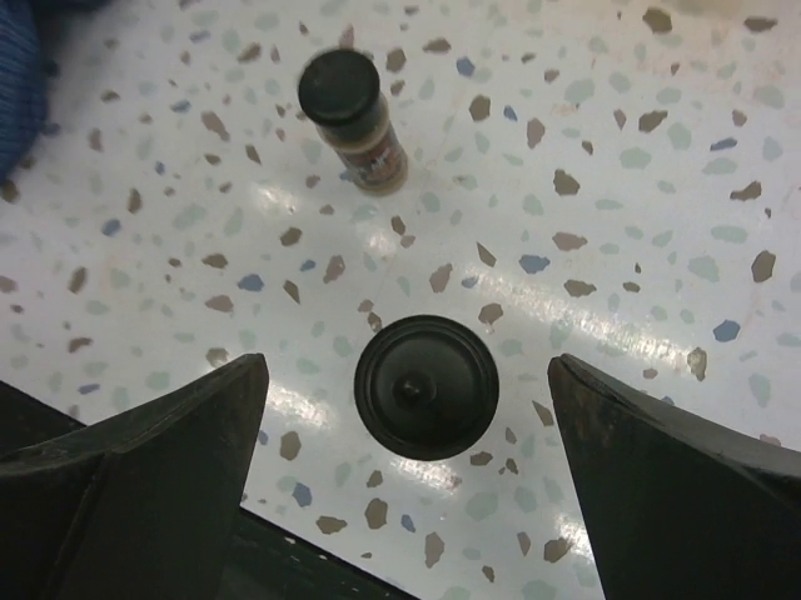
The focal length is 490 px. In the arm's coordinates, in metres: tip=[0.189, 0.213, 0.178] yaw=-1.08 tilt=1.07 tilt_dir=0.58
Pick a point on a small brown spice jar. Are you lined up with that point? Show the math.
Small brown spice jar: pixel (341, 96)
Going straight down, the gripper lands at: (417, 371)
Offset right in the image ≈ -0.041 m
Offset up in the image ≈ 0.131 m
Image right, in the arm's axes = (cos(yaw), sin(yaw)) = (cos(-1.08), sin(-1.08)) = (0.471, -0.882)
Image up, in the arm's axes = (-sin(yaw), cos(yaw)) = (0.882, 0.471)
Move = offset right * image right + offset up * image up = -0.041 * (0.471, -0.882) + 0.131 * (0.882, 0.471) = (0.096, 0.098) m
Target = tip + move = (0.189, 0.213) + (0.096, 0.098) = (0.285, 0.311) m
Distance to move = sqrt(0.096^2 + 0.098^2) = 0.137 m
Lined up (within 0.02 m)? 0.137 >= 0.02, so no
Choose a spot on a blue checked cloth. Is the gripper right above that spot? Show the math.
Blue checked cloth: pixel (23, 100)
Going straight down, the gripper lands at: (417, 371)
Offset right in the image ≈ -0.302 m
Offset up in the image ≈ 0.202 m
Image right, in the arm's axes = (cos(yaw), sin(yaw)) = (cos(-1.08), sin(-1.08)) = (0.471, -0.882)
Image up, in the arm's axes = (-sin(yaw), cos(yaw)) = (0.882, 0.471)
Move = offset right * image right + offset up * image up = -0.302 * (0.471, -0.882) + 0.202 * (0.882, 0.471) = (0.036, 0.362) m
Target = tip + move = (0.189, 0.213) + (0.036, 0.362) = (0.225, 0.575) m
Distance to move = sqrt(0.036^2 + 0.362^2) = 0.364 m
Lined up (within 0.02 m)? 0.364 >= 0.02, so no
